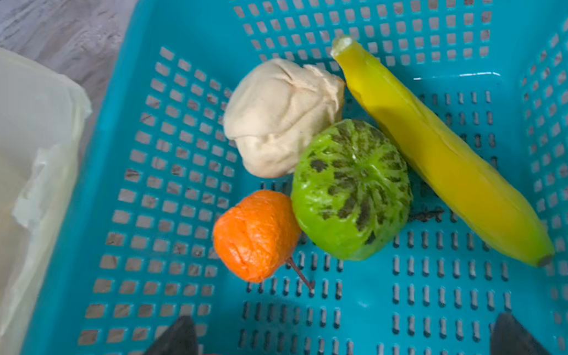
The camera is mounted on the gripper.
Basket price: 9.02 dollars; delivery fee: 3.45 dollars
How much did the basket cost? Can't tell from the photo
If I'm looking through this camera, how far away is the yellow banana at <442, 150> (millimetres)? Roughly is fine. Approximately 207 millimeters.
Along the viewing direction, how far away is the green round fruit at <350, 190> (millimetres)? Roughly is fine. Approximately 186 millimeters.
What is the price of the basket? The basket's price is 9.02 dollars.
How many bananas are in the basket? One banana
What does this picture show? A blue plastic basket with holes holds a yellow banana, a green round item with dark markings, a small orange item and a lumpy beige ball.
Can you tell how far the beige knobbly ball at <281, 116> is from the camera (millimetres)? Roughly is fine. Approximately 225 millimeters.
